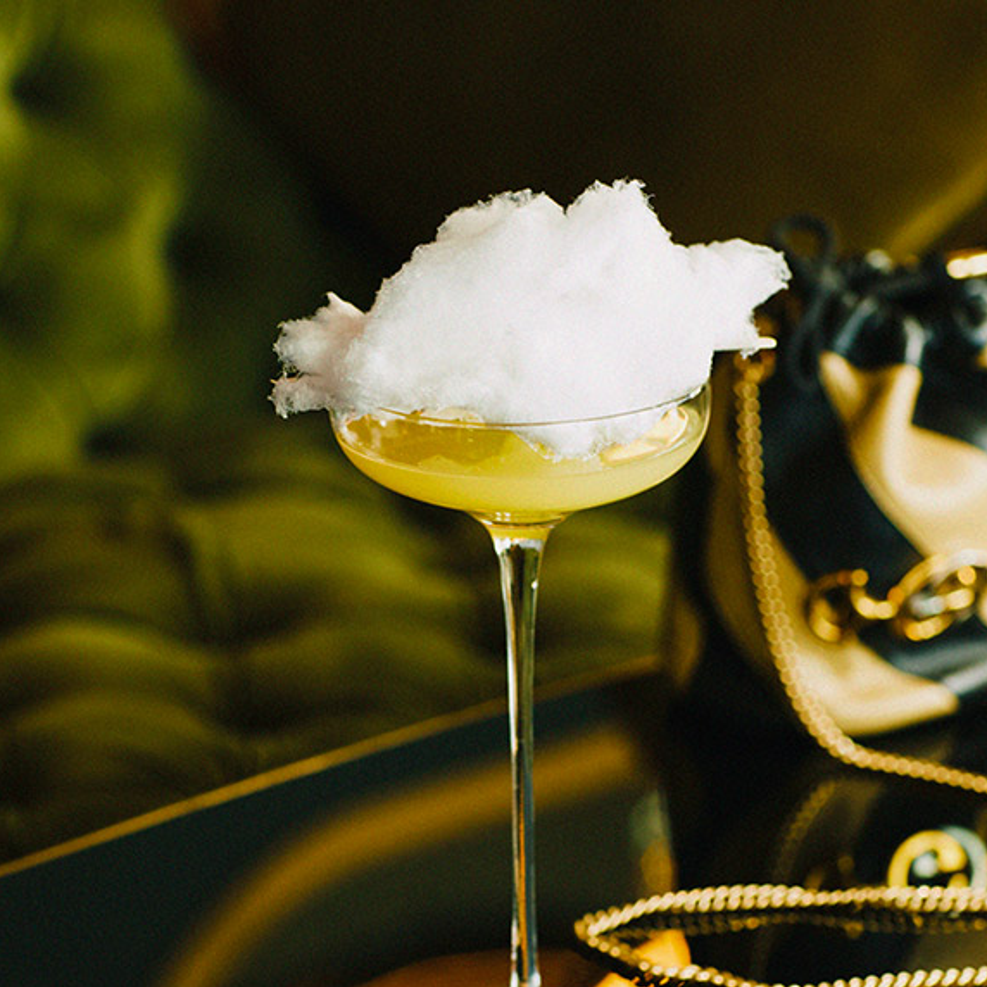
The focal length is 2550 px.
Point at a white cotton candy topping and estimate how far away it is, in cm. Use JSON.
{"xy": [535, 320], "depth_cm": 59.1}
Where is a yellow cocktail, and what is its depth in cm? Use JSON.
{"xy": [518, 461], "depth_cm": 60.8}
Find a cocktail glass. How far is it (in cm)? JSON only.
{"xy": [518, 515], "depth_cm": 64.2}
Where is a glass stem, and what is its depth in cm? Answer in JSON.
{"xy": [521, 737], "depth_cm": 65.7}
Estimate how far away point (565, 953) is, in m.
0.717
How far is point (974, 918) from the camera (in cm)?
73.0
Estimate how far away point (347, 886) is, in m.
0.731
